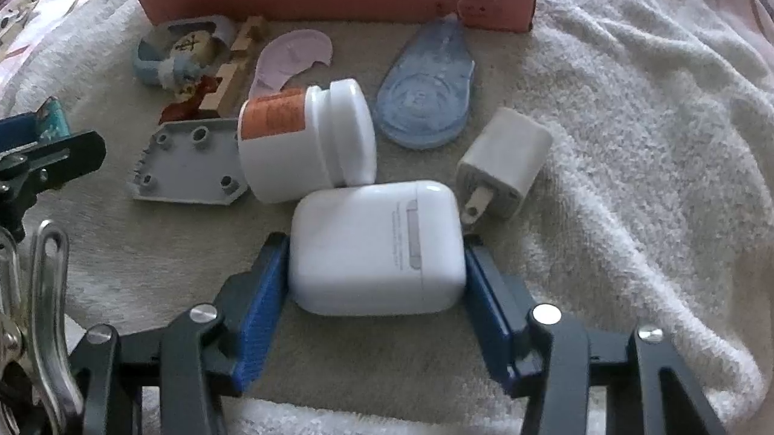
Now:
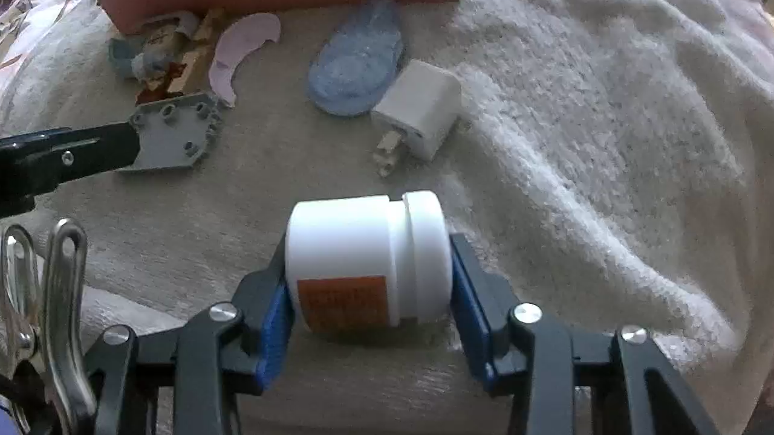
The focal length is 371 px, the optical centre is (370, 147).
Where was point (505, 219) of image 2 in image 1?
[586, 285]
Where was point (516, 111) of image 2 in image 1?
[592, 167]
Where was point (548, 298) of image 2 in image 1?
hidden
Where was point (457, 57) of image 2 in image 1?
[529, 103]
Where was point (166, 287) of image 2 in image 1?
hidden
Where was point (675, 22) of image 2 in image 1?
[730, 78]
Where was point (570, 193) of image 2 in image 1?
[643, 257]
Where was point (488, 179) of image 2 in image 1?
[570, 243]
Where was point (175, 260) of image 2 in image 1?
hidden
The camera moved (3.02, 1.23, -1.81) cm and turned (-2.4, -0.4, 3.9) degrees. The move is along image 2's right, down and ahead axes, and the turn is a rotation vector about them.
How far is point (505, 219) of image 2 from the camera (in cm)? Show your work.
Same point in image 1: (586, 285)
Lens distortion: too large to triangulate
Depth ~ 12.7 cm
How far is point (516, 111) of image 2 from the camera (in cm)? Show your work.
Same point in image 1: (592, 167)
Lens distortion: too large to triangulate
Depth ~ 15.3 cm
